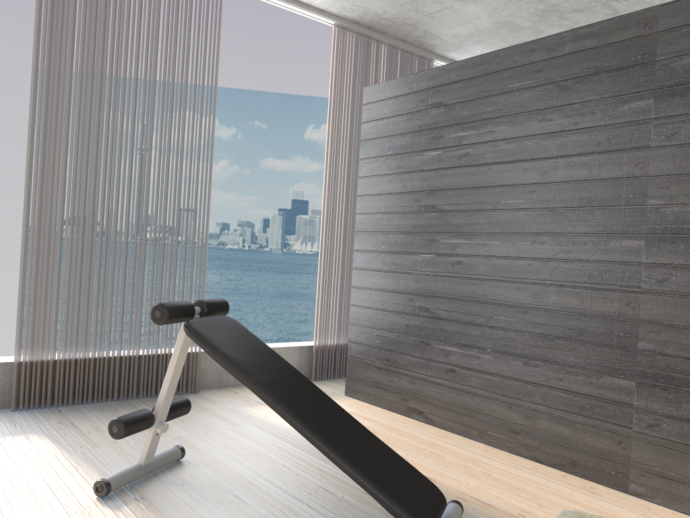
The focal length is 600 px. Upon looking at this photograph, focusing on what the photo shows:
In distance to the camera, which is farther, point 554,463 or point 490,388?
point 490,388

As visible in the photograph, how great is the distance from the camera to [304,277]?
110ft

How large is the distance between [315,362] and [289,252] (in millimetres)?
28839

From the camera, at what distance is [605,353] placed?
272 centimetres

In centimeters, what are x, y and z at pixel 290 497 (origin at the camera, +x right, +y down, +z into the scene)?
(-22, 94, 236)

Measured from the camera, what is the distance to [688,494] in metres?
2.42

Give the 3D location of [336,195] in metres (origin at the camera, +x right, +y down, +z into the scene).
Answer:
(-0.07, -0.49, 4.62)

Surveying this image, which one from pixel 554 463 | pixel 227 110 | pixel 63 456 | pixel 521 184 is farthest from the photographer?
pixel 227 110

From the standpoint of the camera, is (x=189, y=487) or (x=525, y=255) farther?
(x=525, y=255)

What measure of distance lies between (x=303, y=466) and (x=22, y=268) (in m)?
1.90

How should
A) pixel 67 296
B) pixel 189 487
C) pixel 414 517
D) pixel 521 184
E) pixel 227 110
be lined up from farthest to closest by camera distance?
pixel 227 110, pixel 67 296, pixel 521 184, pixel 189 487, pixel 414 517

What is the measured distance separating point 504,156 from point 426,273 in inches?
32.9

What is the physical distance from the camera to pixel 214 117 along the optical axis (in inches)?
156

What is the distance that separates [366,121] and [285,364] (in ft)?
7.34

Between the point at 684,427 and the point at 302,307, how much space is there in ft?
102

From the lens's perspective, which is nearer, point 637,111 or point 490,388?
point 637,111

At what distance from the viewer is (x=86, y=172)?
11.4 feet

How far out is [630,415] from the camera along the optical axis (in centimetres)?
262

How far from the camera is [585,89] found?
2.86 meters

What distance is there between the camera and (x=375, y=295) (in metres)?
3.95

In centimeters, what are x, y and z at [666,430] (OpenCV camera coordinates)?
(135, 72, 250)

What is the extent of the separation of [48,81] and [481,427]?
307cm

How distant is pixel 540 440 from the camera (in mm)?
2959
